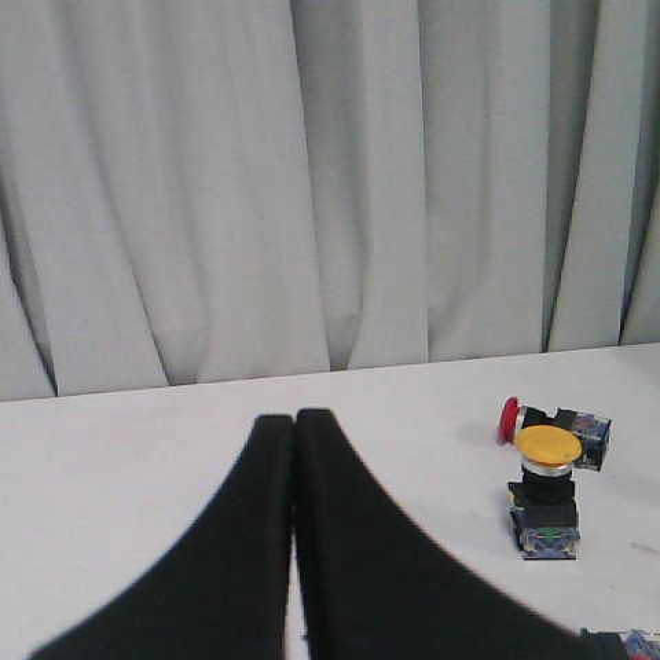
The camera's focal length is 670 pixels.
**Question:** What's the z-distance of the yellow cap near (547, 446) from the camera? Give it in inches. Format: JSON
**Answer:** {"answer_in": 15.8}

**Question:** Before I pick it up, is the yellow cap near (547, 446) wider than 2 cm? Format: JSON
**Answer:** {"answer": true}

